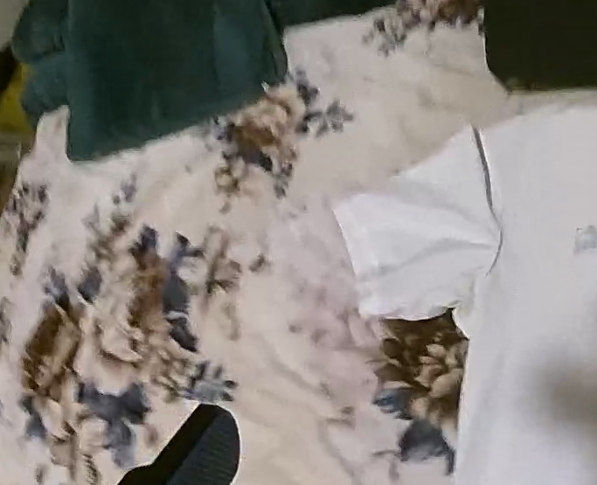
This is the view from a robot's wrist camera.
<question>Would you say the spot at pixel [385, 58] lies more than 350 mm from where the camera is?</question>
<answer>yes</answer>
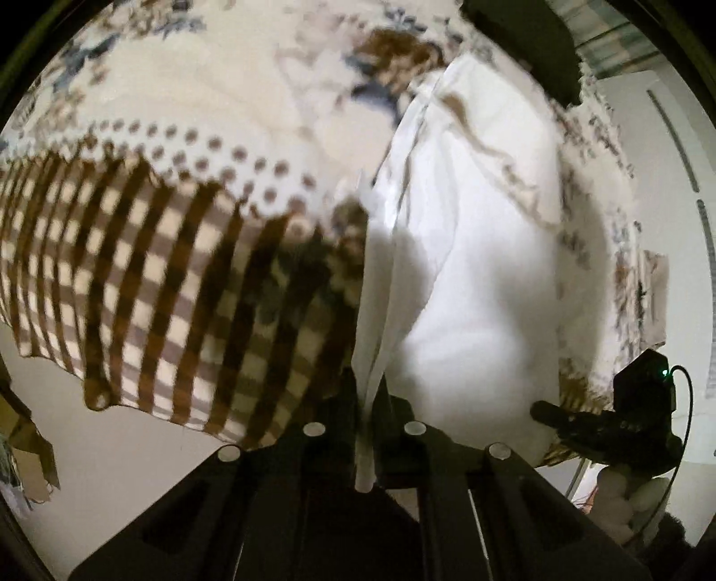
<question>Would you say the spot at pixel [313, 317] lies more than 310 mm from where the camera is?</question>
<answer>no</answer>
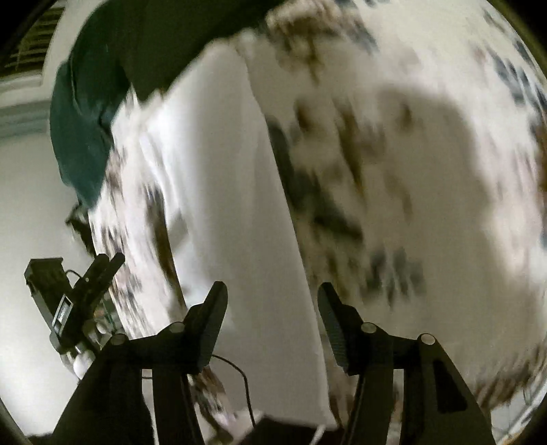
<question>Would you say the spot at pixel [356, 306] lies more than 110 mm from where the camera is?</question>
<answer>yes</answer>
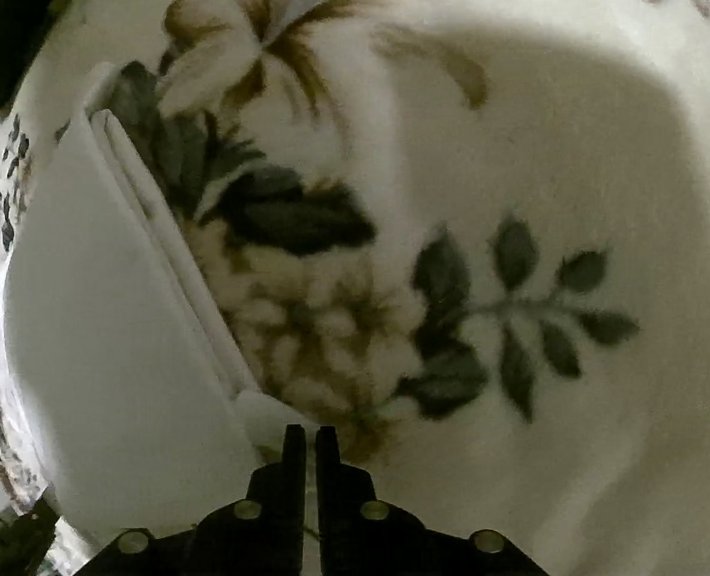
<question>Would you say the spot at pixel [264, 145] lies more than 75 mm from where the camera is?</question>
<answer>yes</answer>
